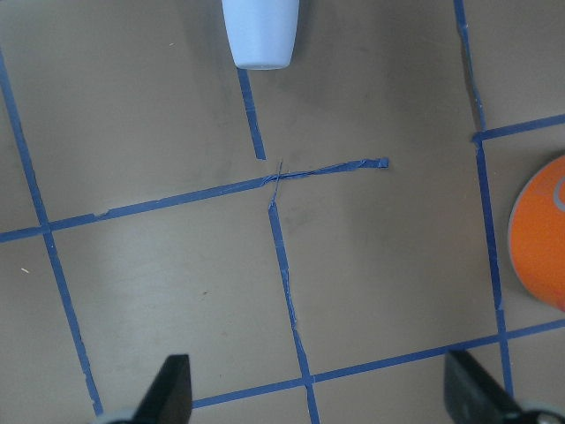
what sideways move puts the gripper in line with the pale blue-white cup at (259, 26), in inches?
1.4 inches left
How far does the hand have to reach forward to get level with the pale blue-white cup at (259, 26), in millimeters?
227 millimeters
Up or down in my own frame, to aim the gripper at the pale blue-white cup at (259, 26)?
up
